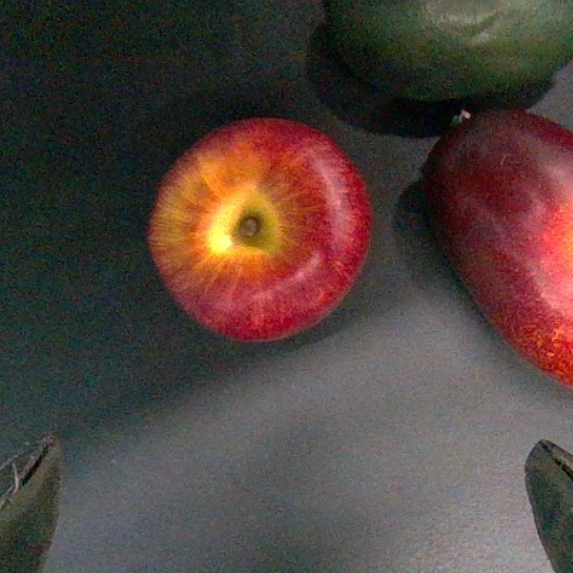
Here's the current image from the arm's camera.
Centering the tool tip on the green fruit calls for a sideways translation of 5 centimeters to the right.
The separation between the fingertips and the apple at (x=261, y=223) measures 10 centimeters.
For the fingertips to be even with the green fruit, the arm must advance 14 centimeters.
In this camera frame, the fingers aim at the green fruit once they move up.
